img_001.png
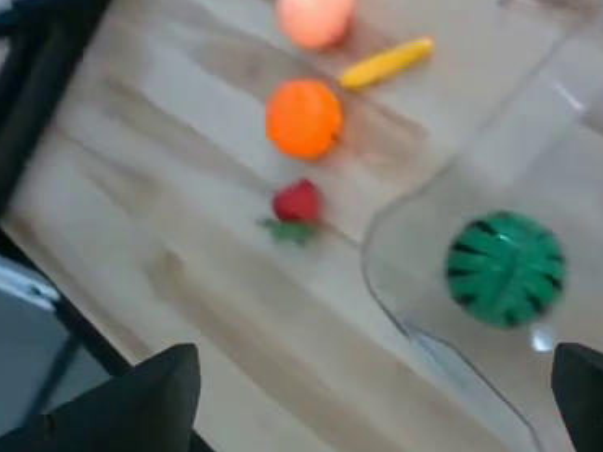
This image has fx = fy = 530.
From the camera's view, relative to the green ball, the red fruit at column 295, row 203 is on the left.
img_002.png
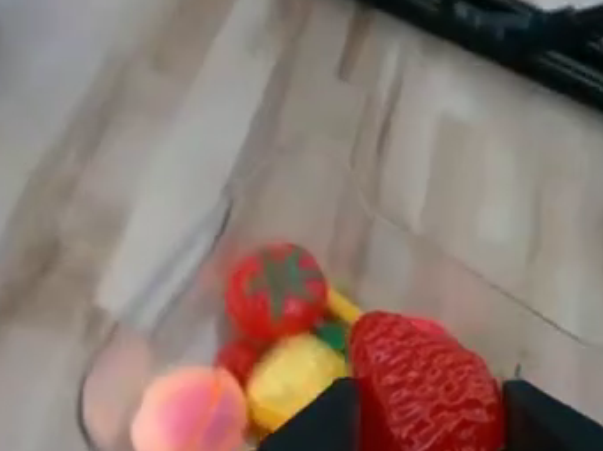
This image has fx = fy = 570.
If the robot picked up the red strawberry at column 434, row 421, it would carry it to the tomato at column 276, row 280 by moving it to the left in the frame.
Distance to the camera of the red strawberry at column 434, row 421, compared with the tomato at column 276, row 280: closer.
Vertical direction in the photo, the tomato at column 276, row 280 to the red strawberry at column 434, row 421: down.
